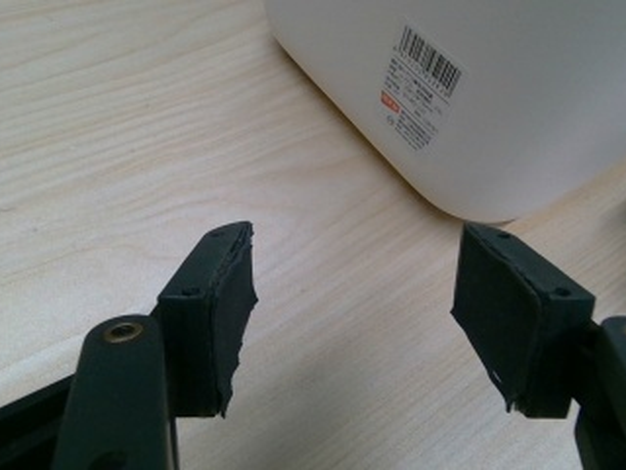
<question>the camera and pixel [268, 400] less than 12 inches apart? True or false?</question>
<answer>true</answer>
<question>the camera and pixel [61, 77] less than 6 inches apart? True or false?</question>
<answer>false</answer>
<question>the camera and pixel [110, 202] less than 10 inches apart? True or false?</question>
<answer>true</answer>
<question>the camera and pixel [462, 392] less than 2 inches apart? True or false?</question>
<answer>false</answer>
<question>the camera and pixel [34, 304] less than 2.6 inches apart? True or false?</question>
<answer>false</answer>
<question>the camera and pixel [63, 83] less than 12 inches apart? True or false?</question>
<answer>true</answer>
